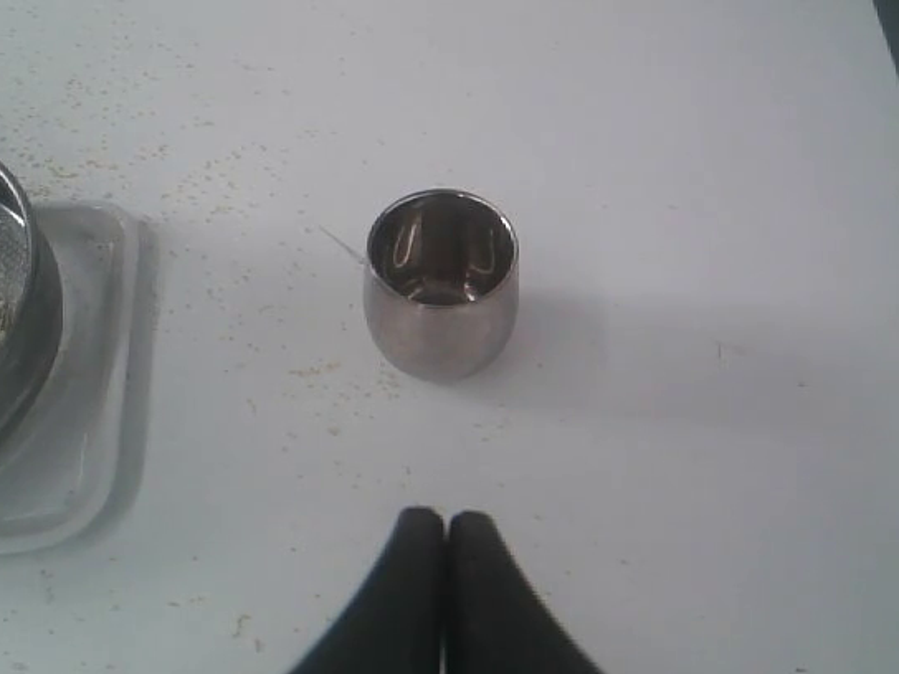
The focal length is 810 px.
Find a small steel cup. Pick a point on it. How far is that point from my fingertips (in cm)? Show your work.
Where the fingertips would meet: pixel (447, 579), depth ~ 12.0 cm
Small steel cup: pixel (443, 246), depth ~ 40.1 cm
Ahead = object depth - fingertip depth = 40.1 - 12.0 = 28.1 cm
Right of the fingertips ~ -0.3 cm
Down from the fingertips ~ -8.9 cm
Total distance = sqrt(ahead**2 + right**2 + down**2) = sqrt(28.1**2 + (-0.3)**2 + (-8.9)**2) = 29.5 cm
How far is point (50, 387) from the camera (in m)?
0.41
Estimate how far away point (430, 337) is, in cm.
36.7
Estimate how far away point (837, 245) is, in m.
0.46
